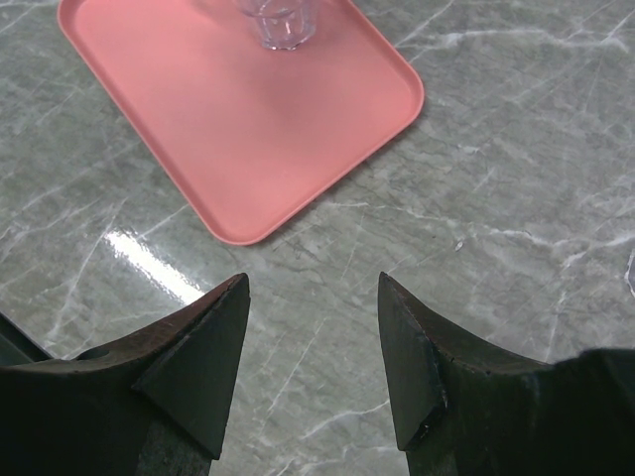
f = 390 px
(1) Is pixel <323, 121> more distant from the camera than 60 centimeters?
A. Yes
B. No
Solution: B. No
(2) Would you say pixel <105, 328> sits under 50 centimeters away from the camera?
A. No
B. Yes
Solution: B. Yes
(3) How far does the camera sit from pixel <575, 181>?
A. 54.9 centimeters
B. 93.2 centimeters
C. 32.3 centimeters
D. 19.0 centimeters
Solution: C. 32.3 centimeters
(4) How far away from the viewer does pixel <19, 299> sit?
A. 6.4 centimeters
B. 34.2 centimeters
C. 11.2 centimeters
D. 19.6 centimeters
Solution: B. 34.2 centimeters
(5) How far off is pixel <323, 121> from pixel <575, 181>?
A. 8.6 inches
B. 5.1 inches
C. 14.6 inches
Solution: A. 8.6 inches
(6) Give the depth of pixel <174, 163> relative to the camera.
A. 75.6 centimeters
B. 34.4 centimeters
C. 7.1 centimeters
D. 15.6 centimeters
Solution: B. 34.4 centimeters
